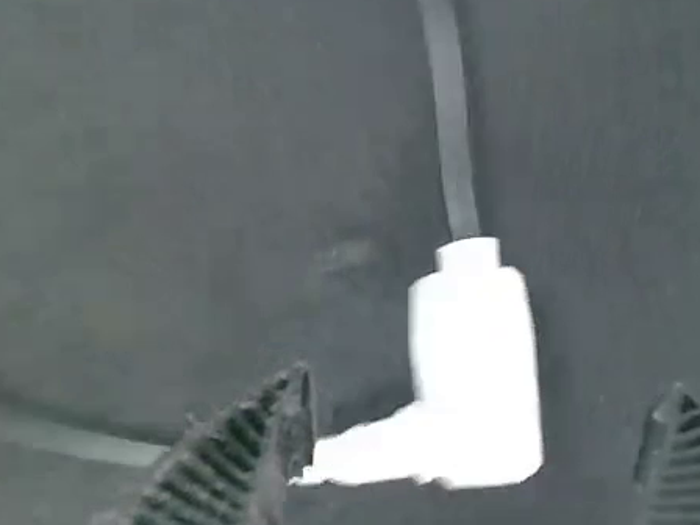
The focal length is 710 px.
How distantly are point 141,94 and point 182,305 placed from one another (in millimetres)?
51

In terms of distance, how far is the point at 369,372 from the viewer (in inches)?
7.11

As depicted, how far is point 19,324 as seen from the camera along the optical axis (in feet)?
0.56

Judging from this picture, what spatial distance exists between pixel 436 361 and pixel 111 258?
83 millimetres

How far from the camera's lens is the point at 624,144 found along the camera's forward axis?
0.18 m

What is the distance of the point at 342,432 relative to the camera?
181mm

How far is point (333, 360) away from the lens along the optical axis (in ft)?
0.59

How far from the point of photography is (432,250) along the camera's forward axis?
0.594 feet

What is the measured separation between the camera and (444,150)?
0.18 m

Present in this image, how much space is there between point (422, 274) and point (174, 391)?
68 mm

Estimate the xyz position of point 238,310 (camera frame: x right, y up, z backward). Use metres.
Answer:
(-0.028, -0.012, -0.176)

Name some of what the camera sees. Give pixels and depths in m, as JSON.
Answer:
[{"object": "white plug", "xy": [469, 378], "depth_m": 0.175}]

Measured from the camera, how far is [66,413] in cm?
17.2

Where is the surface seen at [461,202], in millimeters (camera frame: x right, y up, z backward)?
(29, 15, -181)

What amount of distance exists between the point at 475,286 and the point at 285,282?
0.05m
